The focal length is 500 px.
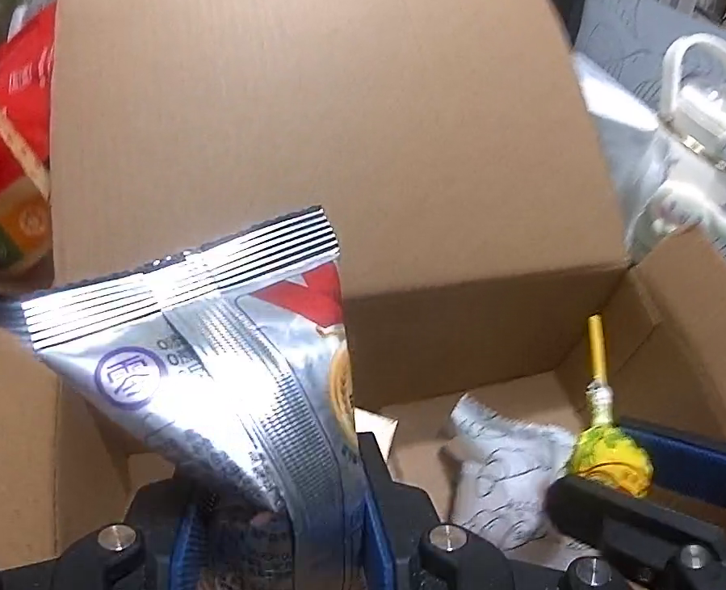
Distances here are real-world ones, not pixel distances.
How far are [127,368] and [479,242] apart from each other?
13.5 centimetres

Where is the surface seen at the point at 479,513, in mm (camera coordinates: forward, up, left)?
(173, -82, -47)

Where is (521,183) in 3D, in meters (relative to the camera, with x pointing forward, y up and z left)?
(0.184, 0.043, -0.063)

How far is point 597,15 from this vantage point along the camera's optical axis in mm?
565

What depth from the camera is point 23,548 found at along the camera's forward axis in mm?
86

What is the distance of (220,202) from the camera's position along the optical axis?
0.494 ft

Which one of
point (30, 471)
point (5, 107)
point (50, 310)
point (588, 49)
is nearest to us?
point (50, 310)

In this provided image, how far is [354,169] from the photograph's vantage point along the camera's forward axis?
0.541 ft

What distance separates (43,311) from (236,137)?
10.0 centimetres

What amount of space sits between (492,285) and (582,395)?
0.11m

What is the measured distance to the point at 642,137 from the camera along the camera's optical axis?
263 mm

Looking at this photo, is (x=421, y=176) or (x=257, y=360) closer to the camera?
(x=257, y=360)

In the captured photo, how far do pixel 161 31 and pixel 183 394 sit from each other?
0.14 metres

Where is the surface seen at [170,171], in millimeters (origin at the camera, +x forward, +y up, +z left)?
(147, 40, 60)

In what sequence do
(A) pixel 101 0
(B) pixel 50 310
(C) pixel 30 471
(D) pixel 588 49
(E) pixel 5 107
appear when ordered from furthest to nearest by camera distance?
(D) pixel 588 49
(E) pixel 5 107
(A) pixel 101 0
(C) pixel 30 471
(B) pixel 50 310

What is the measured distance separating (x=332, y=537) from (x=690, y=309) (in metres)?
0.17

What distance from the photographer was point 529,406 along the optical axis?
0.797 ft

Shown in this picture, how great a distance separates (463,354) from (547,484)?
0.07m

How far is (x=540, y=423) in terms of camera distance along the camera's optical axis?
0.24m

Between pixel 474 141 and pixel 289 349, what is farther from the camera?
pixel 474 141

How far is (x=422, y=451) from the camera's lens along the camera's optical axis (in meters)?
0.22

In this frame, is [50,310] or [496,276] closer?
[50,310]

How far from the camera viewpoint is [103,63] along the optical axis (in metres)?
0.14
